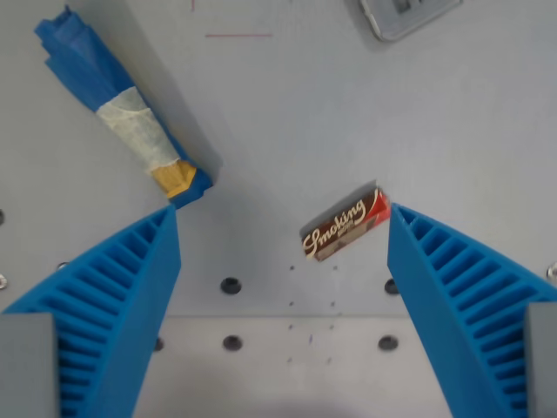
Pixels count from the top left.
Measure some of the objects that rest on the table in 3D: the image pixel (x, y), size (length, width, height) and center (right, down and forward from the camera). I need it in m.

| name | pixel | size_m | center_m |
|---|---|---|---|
| brown rolling paper pack | [372, 210] | [0.076, 0.021, 0.024] | [0.054, 0.013, 0.413] |

